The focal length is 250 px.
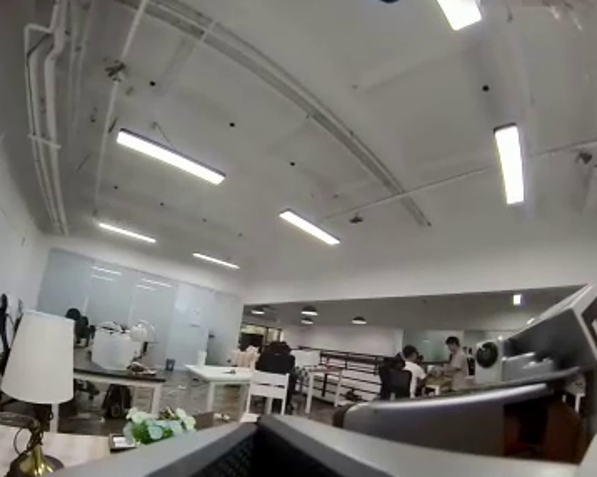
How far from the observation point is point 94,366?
125.2 centimetres

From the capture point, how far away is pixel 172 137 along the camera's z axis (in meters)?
3.096

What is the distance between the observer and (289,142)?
10.509 ft

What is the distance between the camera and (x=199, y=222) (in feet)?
18.223

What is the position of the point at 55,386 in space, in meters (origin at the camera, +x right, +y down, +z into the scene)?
(-0.452, 0.259, 0.283)

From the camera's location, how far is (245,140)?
3.188m

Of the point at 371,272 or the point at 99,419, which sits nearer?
the point at 99,419

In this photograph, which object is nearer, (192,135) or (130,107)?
(130,107)

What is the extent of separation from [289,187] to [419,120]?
2173 millimetres

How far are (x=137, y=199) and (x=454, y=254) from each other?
19.202ft

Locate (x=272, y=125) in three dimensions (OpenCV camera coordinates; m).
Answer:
(-0.276, -1.337, 2.949)

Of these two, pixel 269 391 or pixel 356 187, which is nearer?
pixel 269 391

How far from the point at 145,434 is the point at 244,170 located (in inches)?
145.97

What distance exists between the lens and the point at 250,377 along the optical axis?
2056mm

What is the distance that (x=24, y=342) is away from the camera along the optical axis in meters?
0.272

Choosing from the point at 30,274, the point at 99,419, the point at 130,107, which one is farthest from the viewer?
the point at 30,274

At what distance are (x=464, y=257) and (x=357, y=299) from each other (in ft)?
6.450

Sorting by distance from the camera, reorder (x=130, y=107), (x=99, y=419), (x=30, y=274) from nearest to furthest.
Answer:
(x=99, y=419), (x=130, y=107), (x=30, y=274)

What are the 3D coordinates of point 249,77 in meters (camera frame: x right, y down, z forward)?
(-0.431, -1.615, 2.352)

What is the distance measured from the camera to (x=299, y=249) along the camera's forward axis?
603.6 centimetres

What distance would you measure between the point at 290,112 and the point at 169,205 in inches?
131.96

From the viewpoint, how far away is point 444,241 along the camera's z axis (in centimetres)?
398.4

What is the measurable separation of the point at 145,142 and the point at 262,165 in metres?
1.819
